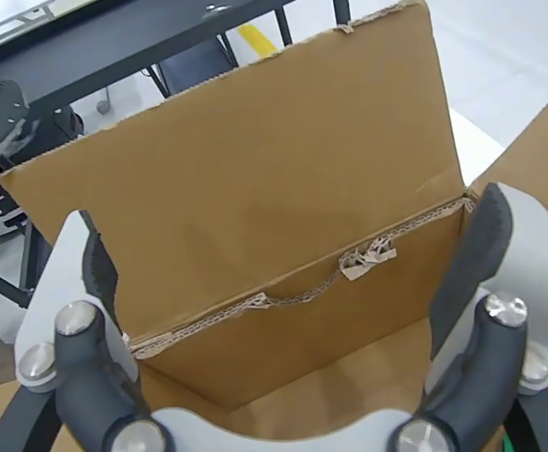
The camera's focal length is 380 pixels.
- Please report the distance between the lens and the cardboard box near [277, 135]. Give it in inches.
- About 7.5 inches
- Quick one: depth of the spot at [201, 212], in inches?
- About 8.0 inches
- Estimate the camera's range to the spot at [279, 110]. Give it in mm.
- About 185 millimeters
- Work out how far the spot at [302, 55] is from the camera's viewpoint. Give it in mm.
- About 174 millimeters
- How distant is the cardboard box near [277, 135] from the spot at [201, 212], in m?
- About 0.056 meters
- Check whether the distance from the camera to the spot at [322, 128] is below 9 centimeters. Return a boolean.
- False
